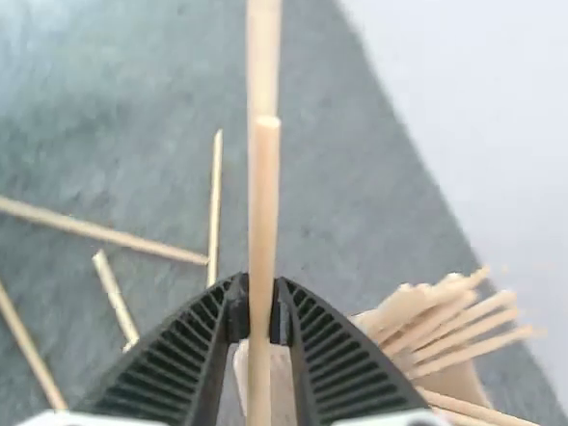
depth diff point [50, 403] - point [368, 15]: -20 centimetres.
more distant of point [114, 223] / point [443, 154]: Point [443, 154].
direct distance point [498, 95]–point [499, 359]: 26 centimetres.
